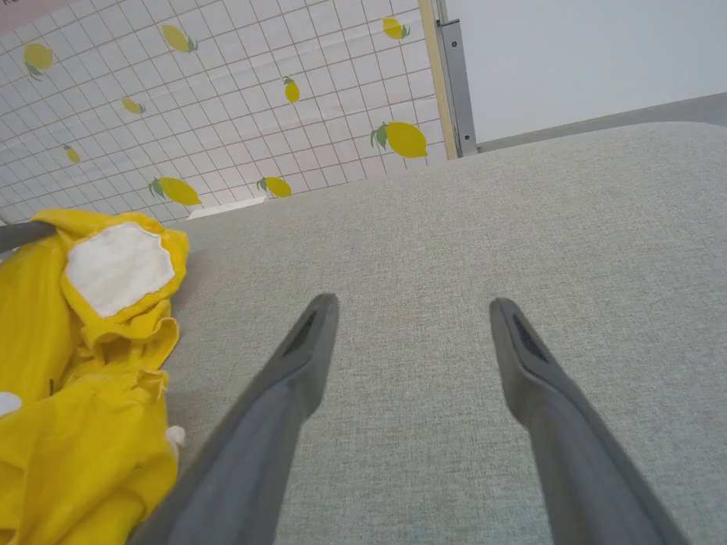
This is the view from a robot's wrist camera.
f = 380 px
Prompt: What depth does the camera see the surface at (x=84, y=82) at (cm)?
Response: 83.9 cm

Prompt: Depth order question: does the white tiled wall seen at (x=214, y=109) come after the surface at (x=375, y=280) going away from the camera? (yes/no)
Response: Yes

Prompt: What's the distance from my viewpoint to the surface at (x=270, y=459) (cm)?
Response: 6.6 cm

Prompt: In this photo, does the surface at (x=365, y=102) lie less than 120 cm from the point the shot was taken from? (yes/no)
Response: Yes

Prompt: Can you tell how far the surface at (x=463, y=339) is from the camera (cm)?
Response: 19.7 cm

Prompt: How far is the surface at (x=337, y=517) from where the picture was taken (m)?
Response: 0.156 m

